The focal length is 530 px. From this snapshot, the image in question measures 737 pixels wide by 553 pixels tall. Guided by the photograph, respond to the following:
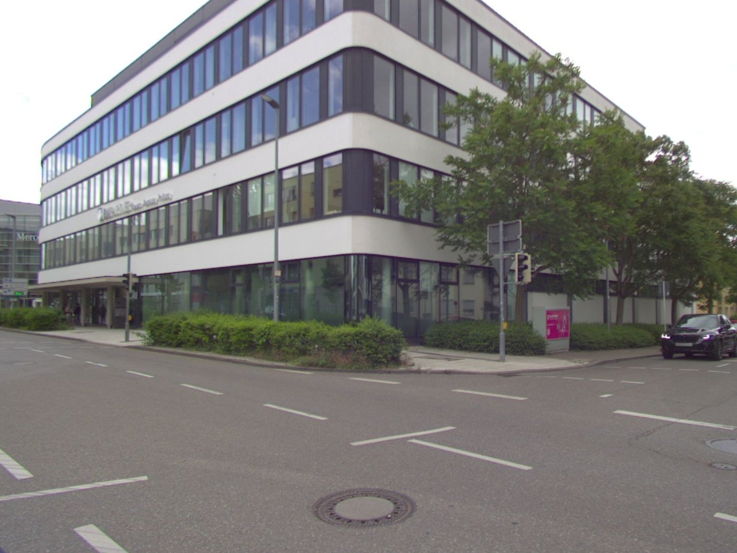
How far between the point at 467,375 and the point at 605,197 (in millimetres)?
11801

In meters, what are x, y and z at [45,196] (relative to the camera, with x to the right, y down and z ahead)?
(-27.84, -6.68, 47.85)

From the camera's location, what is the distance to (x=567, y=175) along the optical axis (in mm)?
18980

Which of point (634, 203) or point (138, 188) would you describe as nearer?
point (634, 203)

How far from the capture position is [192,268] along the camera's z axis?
27.6 meters

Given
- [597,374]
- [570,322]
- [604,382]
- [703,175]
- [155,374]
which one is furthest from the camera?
[703,175]

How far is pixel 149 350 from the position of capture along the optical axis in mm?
20109

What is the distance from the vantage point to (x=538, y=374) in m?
13.4

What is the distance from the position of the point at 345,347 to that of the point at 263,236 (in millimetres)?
10303

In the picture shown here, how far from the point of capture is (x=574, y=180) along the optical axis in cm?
1859

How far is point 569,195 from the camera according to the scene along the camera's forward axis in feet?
64.9

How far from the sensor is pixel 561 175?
1941 cm

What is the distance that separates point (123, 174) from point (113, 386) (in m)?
28.9

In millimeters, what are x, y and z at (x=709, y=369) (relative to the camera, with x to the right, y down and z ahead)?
(9183, 2437, 13464)

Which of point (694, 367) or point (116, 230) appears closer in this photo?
point (694, 367)

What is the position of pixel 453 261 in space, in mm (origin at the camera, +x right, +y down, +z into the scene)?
(3683, -648, 22543)

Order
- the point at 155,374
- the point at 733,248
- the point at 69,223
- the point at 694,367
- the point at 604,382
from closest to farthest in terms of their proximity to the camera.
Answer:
the point at 604,382 → the point at 155,374 → the point at 694,367 → the point at 733,248 → the point at 69,223

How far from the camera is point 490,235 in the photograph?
650 inches

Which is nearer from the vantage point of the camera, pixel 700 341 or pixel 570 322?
pixel 700 341

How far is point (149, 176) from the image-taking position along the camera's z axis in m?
32.5

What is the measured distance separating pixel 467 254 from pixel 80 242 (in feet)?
102

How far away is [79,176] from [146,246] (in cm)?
1366

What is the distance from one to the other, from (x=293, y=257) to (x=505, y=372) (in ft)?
34.7
